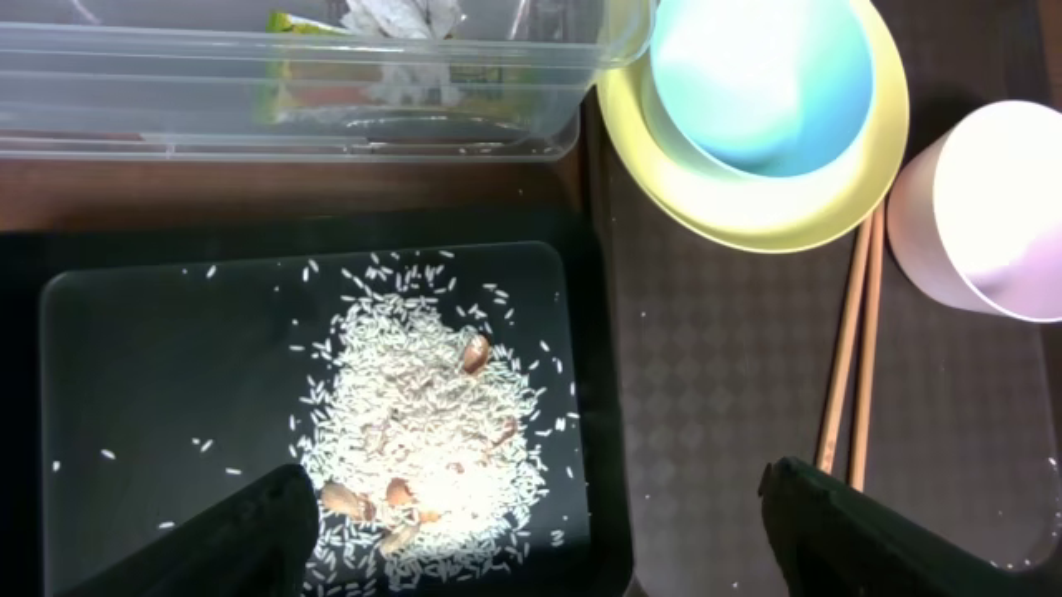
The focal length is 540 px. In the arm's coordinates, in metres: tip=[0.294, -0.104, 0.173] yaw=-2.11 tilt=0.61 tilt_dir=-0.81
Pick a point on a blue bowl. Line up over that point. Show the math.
Blue bowl: at (760, 60)
Going straight down, the gripper lands at: (468, 411)
Offset right in the image ≈ 0.167 m
Offset up in the image ≈ 0.202 m
Image right, in the arm's axes = (cos(yaw), sin(yaw)) = (cos(-2.11), sin(-2.11)) = (-0.513, -0.858)
Image up, in the arm's axes = (-sin(yaw), cos(yaw)) = (0.858, -0.513)
Move = offset right × image right + offset up × image up = 0.167 × (-0.513, -0.858) + 0.202 × (0.858, -0.513) = (0.088, -0.247) m
New position = tip + move = (0.294, -0.104) + (0.088, -0.247) = (0.382, -0.351) m
Length of the move = √(0.088² + (-0.247)²) = 0.262 m
Lined up to begin with (within 0.02 m)? 0.262 ≥ 0.02, so no
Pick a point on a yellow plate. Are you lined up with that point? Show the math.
Yellow plate: at (787, 214)
Going straight down, the gripper lands at: (468, 411)
Offset right in the image ≈ 0.177 m
Offset up in the image ≈ 0.109 m
Image right, in the arm's axes = (cos(yaw), sin(yaw)) = (cos(-2.11), sin(-2.11)) = (-0.513, -0.858)
Image up, in the arm's axes = (-sin(yaw), cos(yaw)) = (0.858, -0.513)
Move = offset right × image right + offset up × image up = 0.177 × (-0.513, -0.858) + 0.109 × (0.858, -0.513) = (0.003, -0.208) m
New position = tip + move = (0.294, -0.104) + (0.003, -0.208) = (0.297, -0.312) m
Length of the move = √(0.003² + (-0.208)²) = 0.208 m
Lined up (within 0.02 m)? 0.208 ≥ 0.02, so no
